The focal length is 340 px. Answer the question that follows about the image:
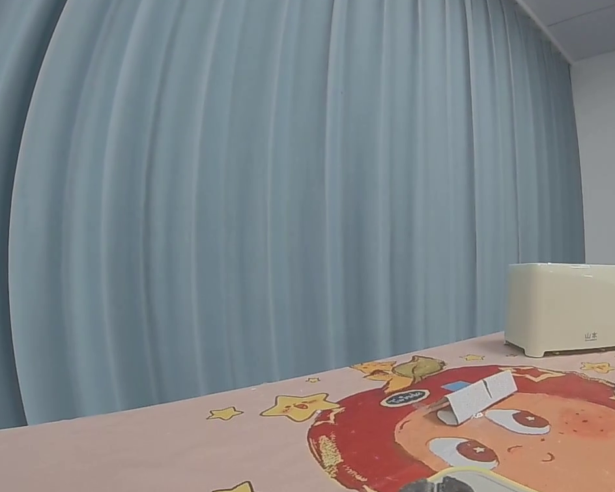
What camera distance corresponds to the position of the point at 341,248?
1.10 m

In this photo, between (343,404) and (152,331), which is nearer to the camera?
(343,404)

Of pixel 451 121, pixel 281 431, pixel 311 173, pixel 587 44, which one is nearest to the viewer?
pixel 281 431

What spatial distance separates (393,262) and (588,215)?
2139 millimetres

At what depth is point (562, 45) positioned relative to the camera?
6.883 ft

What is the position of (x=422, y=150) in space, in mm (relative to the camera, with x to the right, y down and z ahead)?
(437, -397, 1303)

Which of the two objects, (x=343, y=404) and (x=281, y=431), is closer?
(x=281, y=431)

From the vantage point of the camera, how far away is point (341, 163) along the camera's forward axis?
112.2cm

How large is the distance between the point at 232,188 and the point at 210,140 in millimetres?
140

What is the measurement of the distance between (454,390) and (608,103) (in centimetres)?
304.0

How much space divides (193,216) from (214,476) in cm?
73.7

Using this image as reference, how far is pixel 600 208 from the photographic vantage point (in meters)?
2.01

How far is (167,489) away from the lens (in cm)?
19.7

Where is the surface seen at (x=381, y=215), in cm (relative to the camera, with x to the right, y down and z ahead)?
(24.6, -10.8, 115.2)

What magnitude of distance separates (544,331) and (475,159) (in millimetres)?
1244

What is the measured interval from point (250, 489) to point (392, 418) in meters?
0.15

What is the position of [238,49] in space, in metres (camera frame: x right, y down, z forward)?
(-0.232, -0.579, 0.990)

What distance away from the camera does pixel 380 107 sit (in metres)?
1.22

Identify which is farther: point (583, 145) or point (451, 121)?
point (583, 145)

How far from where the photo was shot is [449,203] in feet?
4.43

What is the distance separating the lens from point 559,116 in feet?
6.68

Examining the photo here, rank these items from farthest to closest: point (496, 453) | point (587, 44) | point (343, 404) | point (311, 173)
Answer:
point (587, 44) → point (311, 173) → point (343, 404) → point (496, 453)

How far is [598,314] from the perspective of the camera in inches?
16.23
